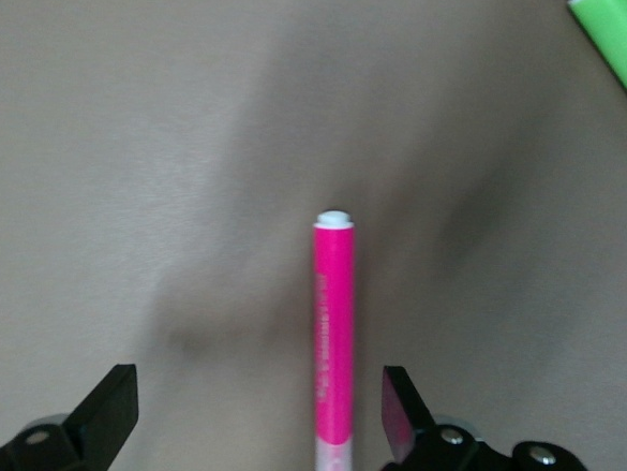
Operator: Looking through the gripper camera, what's the vertical distance between the gripper's aim line and the green pen?
Robot: Should be 144 millimetres up.
Operator: The pink marker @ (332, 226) is the target. How far do I shift sideways and vertically to align?
Robot: 28 millimetres to the right and 59 millimetres up.
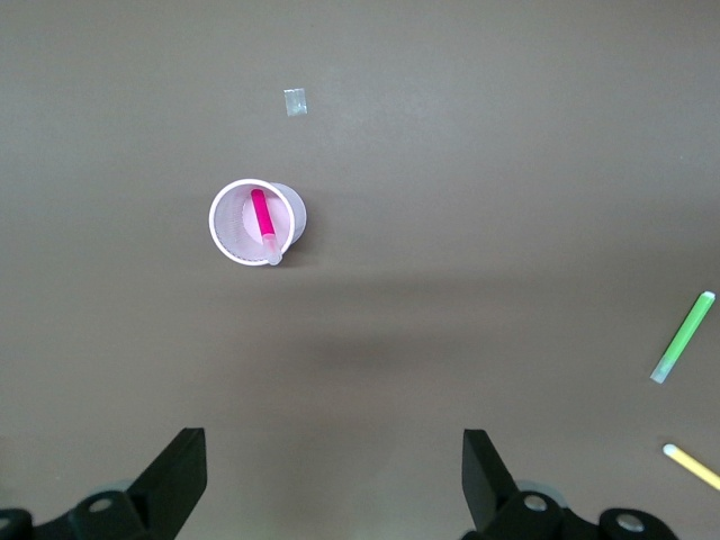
Operator: Looking through the gripper camera, what's the vertical distance between the gripper's aim line and the pink marker?
Robot: Should be 57 millimetres up.
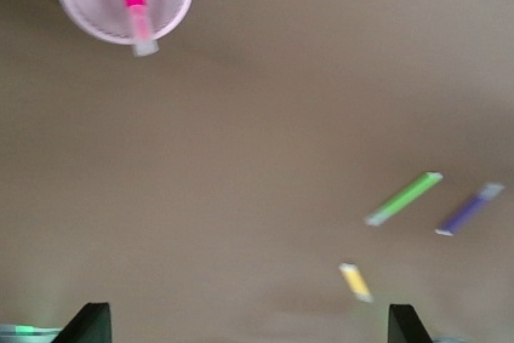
Operator: Looking through the gripper camera, what's the vertical distance between the gripper's aim line and the pink marker?
Robot: Should be 115 millimetres up.
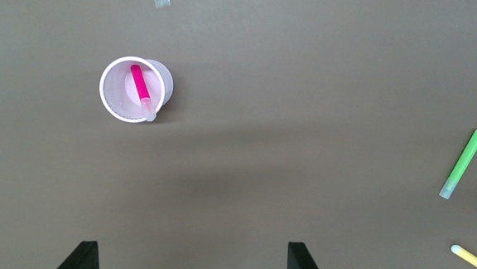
Operator: Looking through the gripper camera, what's the vertical distance between the gripper's aim line and the pink marker?
Robot: Should be 63 millimetres up.
